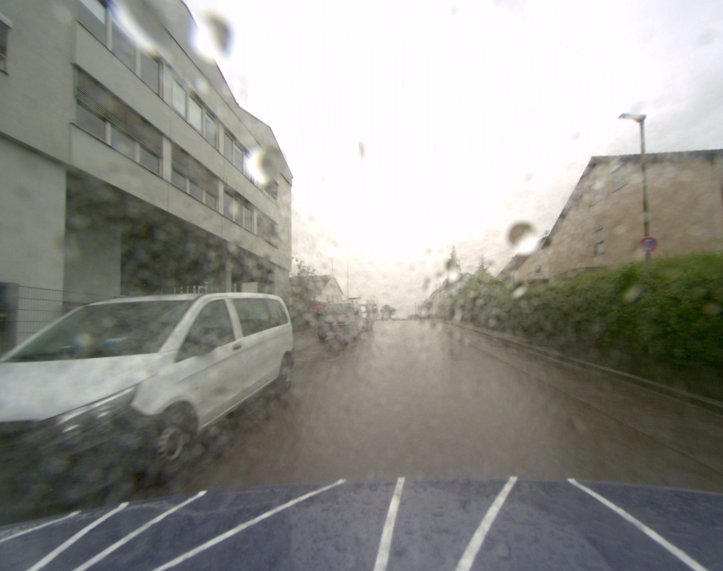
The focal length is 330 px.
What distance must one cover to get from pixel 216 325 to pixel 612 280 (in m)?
10.0

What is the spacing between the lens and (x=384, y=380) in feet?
24.5

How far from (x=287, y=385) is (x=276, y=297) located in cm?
2190

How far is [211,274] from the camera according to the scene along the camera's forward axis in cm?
3238

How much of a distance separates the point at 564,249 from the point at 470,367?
15.5m

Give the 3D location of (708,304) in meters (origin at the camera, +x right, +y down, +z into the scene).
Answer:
(6.74, 0.35, 5.63)

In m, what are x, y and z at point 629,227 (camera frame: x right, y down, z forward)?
(12.17, -2.65, 13.85)

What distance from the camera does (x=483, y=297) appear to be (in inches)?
966

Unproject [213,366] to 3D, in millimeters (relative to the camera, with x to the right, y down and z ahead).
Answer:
(-1747, 993, 4199)

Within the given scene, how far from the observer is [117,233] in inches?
684

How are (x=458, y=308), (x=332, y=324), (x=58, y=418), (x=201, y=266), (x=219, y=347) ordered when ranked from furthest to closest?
1. (x=458, y=308)
2. (x=201, y=266)
3. (x=332, y=324)
4. (x=219, y=347)
5. (x=58, y=418)

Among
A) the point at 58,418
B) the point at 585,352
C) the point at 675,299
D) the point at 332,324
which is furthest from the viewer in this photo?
the point at 332,324

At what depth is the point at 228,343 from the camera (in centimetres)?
467

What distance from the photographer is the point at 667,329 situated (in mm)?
6688

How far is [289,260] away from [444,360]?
2304cm

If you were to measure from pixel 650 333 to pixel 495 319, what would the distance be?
45.4ft

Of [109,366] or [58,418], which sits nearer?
[58,418]

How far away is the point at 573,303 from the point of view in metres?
10.5

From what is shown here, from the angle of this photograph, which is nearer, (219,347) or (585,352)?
(219,347)

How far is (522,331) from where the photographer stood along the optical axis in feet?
52.7

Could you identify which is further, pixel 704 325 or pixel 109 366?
pixel 704 325

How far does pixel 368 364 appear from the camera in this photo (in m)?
9.65

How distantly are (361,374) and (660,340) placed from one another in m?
7.19
